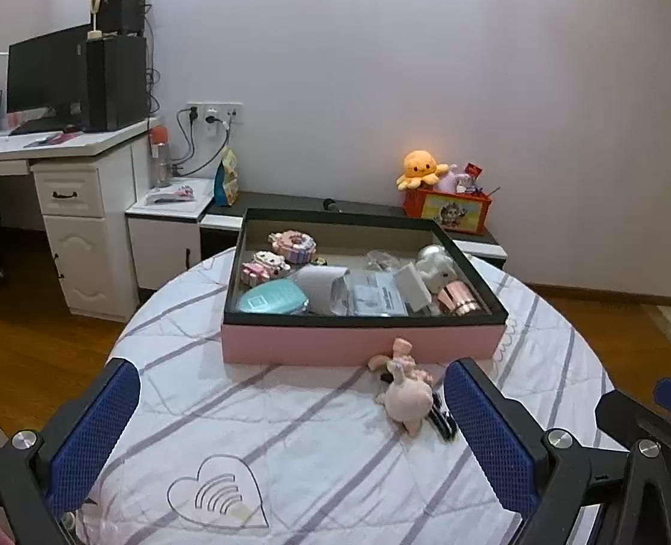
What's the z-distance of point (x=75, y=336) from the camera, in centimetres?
Roughly 117.7 cm.
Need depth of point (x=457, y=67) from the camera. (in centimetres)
It's 132.0 cm away.
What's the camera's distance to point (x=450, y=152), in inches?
It's roughly 59.4 in from the lens.
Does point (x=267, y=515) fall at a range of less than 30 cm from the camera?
Yes.
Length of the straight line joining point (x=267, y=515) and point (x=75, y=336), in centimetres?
They're about 138.1 cm apart.
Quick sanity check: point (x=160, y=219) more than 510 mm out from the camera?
Yes.
